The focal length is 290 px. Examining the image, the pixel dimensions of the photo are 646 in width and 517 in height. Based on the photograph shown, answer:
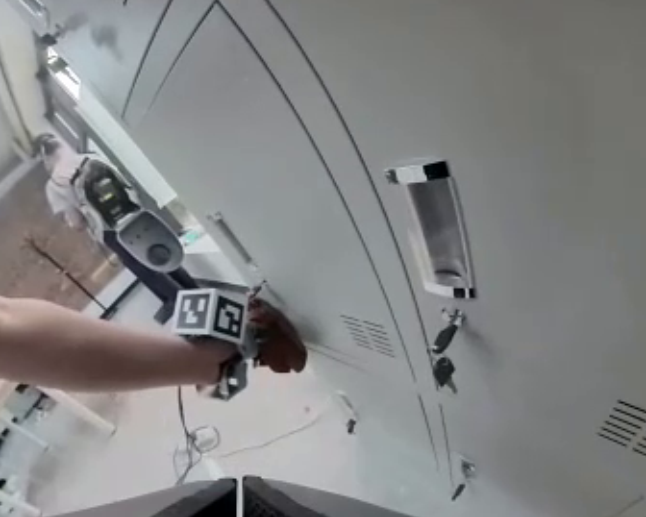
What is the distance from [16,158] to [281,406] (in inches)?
167.97

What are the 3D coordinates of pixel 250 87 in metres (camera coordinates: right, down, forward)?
(-0.043, -0.120, 0.195)

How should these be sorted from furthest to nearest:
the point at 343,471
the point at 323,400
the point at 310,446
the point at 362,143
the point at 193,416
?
1. the point at 193,416
2. the point at 323,400
3. the point at 310,446
4. the point at 343,471
5. the point at 362,143

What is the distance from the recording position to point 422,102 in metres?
0.15

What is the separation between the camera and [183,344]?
33.4 centimetres

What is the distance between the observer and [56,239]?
2768mm

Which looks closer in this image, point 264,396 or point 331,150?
point 331,150

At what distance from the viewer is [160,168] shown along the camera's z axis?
353mm

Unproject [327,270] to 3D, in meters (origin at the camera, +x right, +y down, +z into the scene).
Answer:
(0.005, 0.011, 0.301)

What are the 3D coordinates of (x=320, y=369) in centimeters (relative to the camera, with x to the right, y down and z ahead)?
(0.1, 21.8, 55.8)

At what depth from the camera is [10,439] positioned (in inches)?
59.44

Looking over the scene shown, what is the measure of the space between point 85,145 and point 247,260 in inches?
124.11

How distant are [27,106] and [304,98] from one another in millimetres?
3729

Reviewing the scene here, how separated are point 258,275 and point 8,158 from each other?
4.34 m

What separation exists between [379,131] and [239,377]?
1.217 feet

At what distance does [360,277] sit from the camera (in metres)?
0.28

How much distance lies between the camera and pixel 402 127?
16.2cm

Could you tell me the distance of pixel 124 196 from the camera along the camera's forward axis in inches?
59.18

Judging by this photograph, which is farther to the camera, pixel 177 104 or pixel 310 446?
pixel 310 446

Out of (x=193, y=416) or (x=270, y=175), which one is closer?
(x=270, y=175)

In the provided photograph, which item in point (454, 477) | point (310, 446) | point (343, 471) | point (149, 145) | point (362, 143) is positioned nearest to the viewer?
point (362, 143)

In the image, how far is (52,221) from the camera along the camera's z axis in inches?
107.67

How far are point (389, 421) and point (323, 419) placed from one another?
0.47 meters
